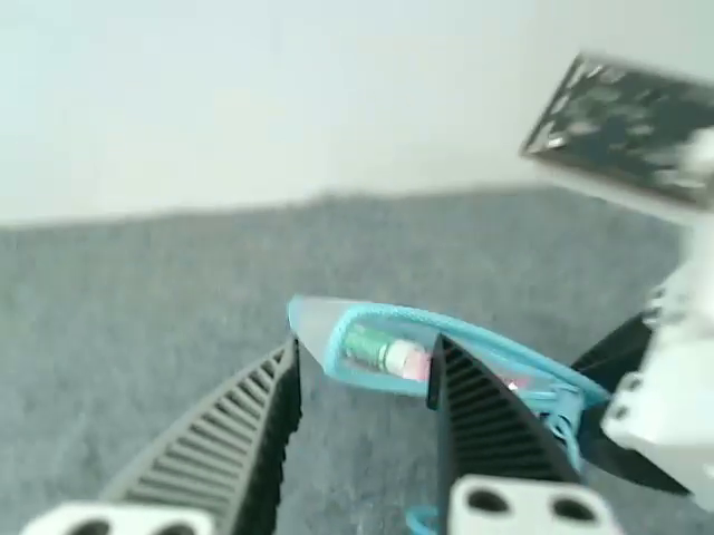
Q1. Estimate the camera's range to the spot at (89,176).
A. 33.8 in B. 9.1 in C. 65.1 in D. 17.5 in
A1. D

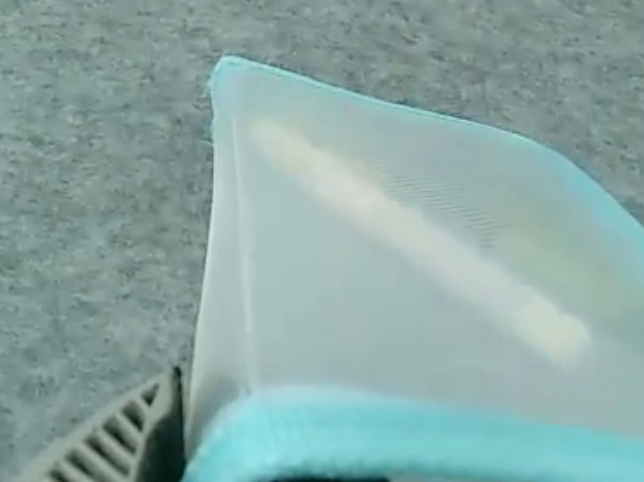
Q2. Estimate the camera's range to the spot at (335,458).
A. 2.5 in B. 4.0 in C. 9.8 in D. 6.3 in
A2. B

